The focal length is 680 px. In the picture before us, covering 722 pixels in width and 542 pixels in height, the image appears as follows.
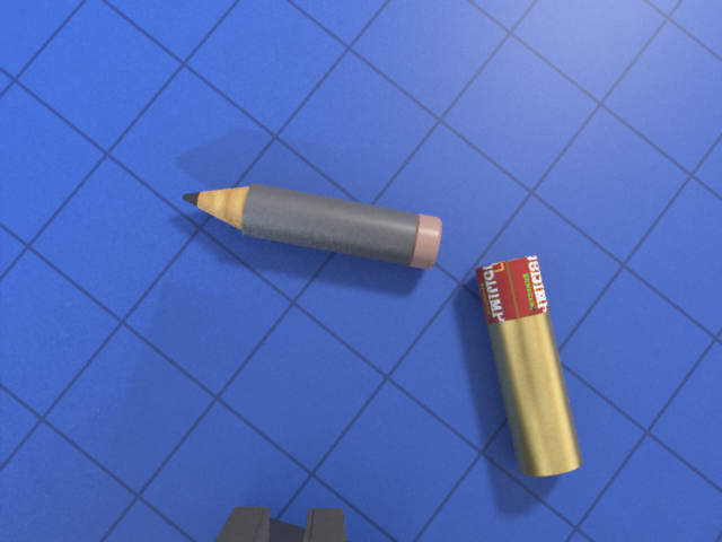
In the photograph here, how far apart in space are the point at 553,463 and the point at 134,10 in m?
0.211

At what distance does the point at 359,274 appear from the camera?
0.239 m

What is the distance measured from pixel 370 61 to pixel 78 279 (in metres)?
0.128

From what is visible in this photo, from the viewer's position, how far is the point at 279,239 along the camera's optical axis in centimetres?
22.8

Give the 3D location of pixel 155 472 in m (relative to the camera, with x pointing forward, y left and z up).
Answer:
(0.231, 0.070, -0.068)

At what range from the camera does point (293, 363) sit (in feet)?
0.775

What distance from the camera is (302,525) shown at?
232 millimetres

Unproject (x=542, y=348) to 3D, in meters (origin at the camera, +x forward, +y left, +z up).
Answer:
(0.219, -0.058, -0.025)

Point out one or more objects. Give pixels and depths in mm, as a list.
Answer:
- marker (326, 223): 222 mm
- battery (529, 367): 219 mm

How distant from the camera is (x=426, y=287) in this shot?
240 mm

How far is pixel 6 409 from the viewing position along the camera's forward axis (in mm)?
231

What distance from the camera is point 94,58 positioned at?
0.241 m

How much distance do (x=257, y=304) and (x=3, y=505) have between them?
0.108 meters

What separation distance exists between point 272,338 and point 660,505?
0.147m

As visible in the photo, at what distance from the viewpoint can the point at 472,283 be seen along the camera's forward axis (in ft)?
0.790
